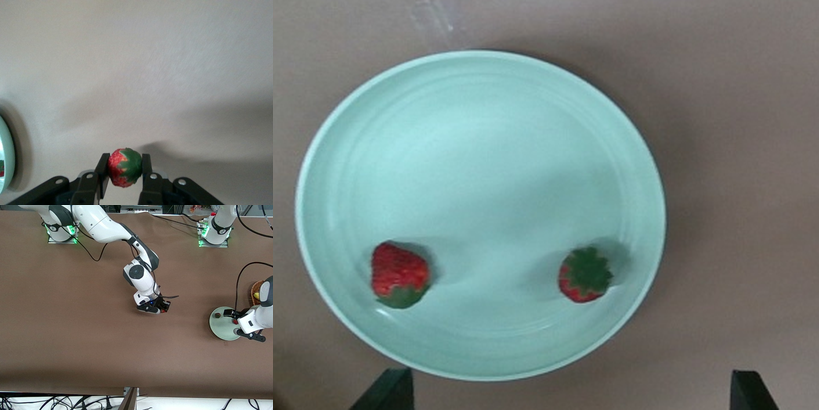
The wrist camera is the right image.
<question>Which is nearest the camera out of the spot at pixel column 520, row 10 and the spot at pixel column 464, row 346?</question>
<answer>spot at pixel column 520, row 10</answer>
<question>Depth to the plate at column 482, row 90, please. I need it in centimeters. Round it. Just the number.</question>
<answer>29</answer>
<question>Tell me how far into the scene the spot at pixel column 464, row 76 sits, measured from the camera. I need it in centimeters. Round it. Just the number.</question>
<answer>28</answer>
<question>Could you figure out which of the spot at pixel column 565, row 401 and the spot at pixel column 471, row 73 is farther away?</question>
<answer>spot at pixel column 565, row 401</answer>
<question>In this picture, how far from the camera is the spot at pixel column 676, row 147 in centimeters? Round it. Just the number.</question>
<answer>31</answer>
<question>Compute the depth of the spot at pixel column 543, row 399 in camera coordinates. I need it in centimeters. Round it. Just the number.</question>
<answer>38</answer>
